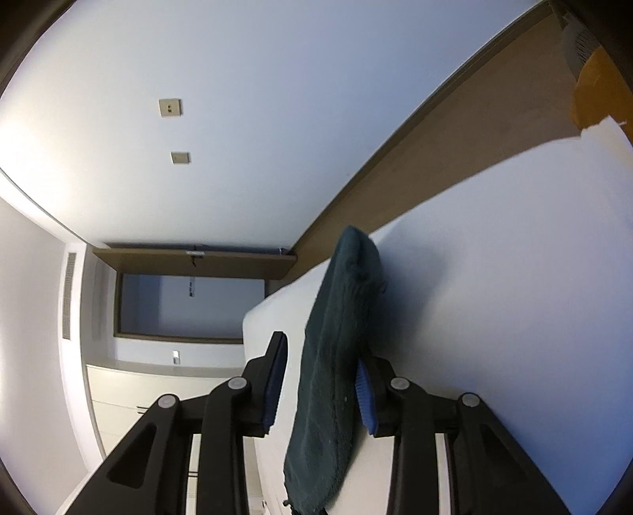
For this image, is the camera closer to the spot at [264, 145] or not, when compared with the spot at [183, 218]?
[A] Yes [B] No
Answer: [A] Yes
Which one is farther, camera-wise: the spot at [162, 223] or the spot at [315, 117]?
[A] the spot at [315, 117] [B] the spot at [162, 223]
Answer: [B] the spot at [162, 223]
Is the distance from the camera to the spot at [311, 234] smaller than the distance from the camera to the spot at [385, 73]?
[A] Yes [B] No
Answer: [B] No
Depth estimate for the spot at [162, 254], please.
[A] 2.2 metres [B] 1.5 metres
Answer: [A] 2.2 metres
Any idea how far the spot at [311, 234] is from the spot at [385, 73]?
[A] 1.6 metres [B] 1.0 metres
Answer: [A] 1.6 metres
